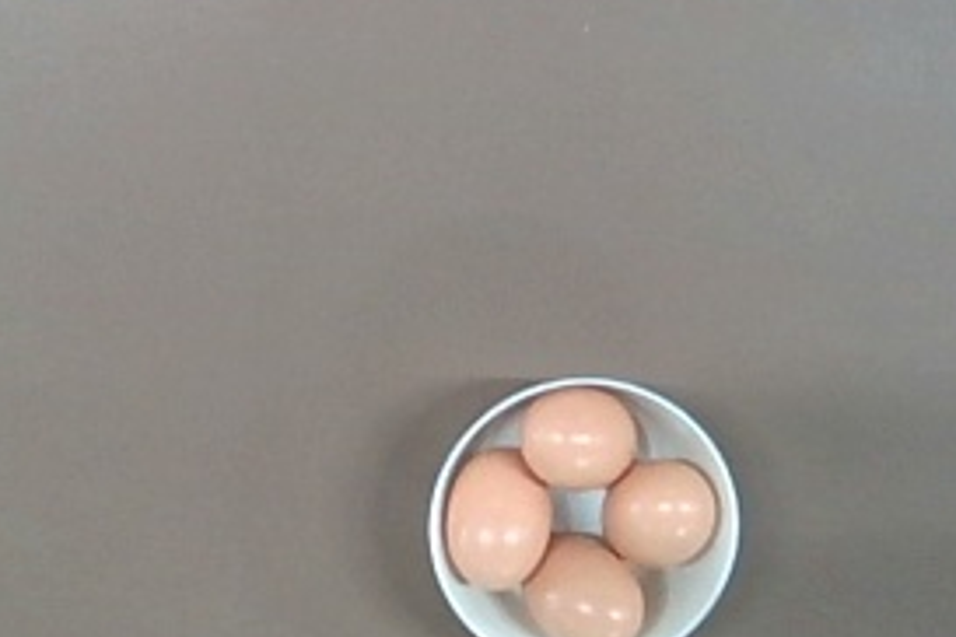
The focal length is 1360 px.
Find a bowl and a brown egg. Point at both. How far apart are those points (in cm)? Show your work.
Bowl: pixel (684, 593), depth ≈ 53.3 cm
Brown egg: pixel (660, 509), depth ≈ 51.9 cm
Gap in the image plane ≈ 3.8 cm
Depth gap = 53.3 - 51.9 = 1.4 cm
Distance = √(gap in the image plane² + depth gap²) = √(3.8² + 1.4²) = 4.0 cm
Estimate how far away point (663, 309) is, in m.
0.558
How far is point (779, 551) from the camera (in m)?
0.569
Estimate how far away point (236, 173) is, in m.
0.557
